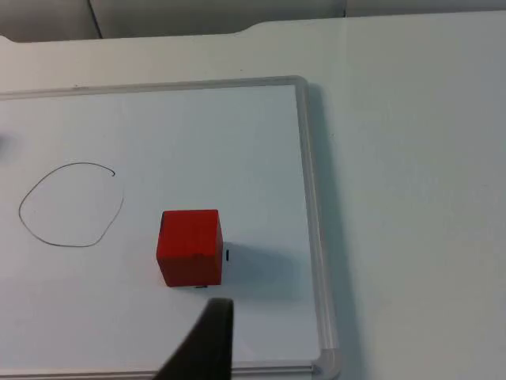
> What would you say the width of the circle seen at x=70, y=203 is? (in mm) Format: JSON
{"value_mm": 108}
> Which one's further back, the red cube seen at x=189, y=246 or the circle seen at x=70, y=203? Format: JSON
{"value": "circle"}
> How far does the circle seen at x=70, y=203 sit from the red cube seen at x=189, y=246? (in mm) Format: JSON
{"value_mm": 183}
